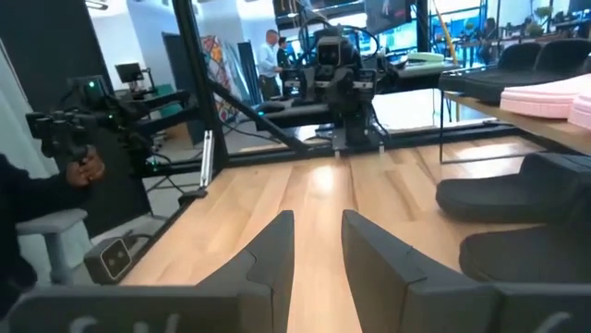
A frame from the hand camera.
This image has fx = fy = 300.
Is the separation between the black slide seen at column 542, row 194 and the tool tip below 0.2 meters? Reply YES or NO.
NO
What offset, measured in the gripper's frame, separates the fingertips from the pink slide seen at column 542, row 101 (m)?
0.237 meters to the right, 0.014 meters up and 0.204 meters forward, relative to the hand.
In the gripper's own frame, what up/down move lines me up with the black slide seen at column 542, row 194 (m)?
For the arm to point straight at the black slide seen at column 542, row 194, its up/down shift in the gripper's own frame is 0.112 meters down.
